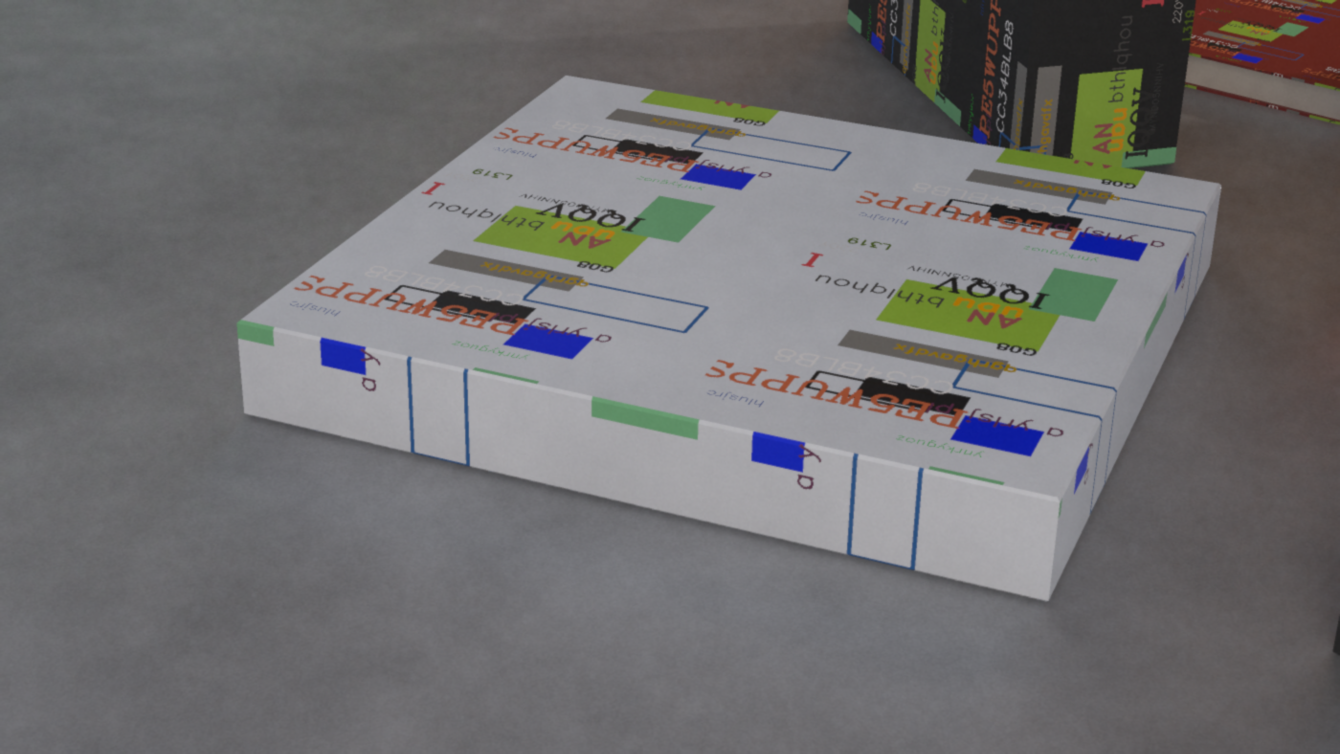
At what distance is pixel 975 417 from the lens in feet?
1.763

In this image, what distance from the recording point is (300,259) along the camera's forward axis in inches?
26.62

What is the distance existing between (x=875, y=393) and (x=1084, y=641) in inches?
3.26

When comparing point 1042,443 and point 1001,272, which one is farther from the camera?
point 1001,272

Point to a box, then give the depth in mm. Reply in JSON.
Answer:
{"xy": [757, 325], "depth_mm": 579}

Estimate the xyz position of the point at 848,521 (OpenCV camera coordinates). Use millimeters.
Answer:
(43, 34, 529)

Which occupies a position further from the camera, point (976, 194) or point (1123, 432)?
point (976, 194)

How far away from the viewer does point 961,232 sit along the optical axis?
2.078ft

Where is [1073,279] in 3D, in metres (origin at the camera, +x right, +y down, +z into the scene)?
(0.110, -0.027, 0.607)

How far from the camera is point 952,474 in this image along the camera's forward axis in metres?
0.514

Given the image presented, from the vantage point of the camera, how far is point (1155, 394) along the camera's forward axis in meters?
0.609

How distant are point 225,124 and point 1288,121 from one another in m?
0.376

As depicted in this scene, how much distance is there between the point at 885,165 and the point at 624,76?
0.567 ft

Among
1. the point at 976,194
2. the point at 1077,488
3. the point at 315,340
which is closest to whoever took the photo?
the point at 1077,488

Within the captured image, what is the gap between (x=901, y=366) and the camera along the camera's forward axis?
0.560 meters

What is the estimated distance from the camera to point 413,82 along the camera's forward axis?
2.661 feet

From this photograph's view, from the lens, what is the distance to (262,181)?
28.69 inches

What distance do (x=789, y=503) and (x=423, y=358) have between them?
101mm
